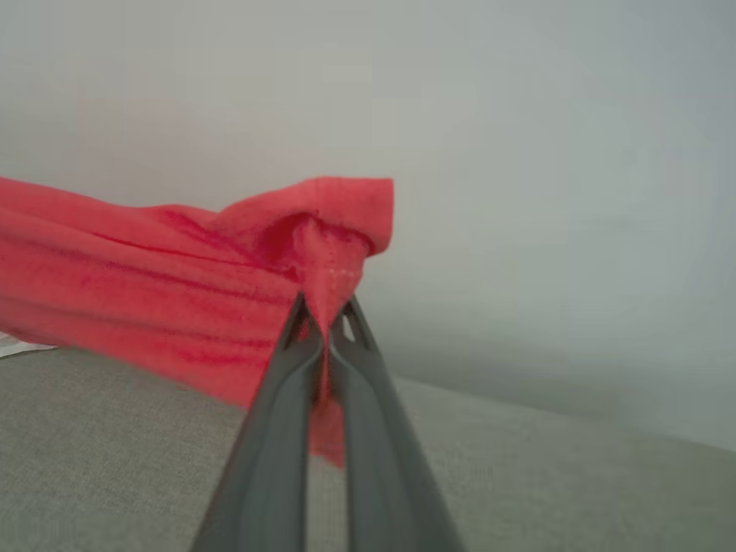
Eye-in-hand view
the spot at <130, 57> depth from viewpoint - 11 inches
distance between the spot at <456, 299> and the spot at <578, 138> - 7 inches
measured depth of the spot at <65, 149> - 12 inches
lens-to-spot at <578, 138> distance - 10 inches
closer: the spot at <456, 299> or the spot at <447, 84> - the spot at <447, 84>
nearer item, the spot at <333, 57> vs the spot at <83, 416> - the spot at <83, 416>
